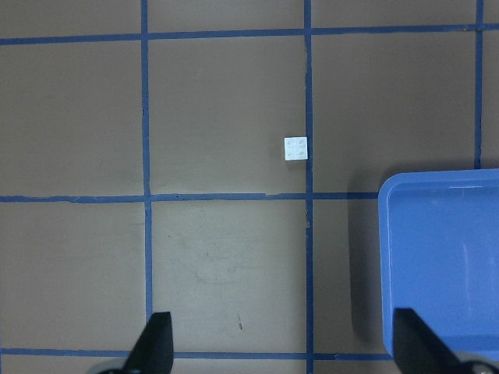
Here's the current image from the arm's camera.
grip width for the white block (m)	0.031
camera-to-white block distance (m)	0.508
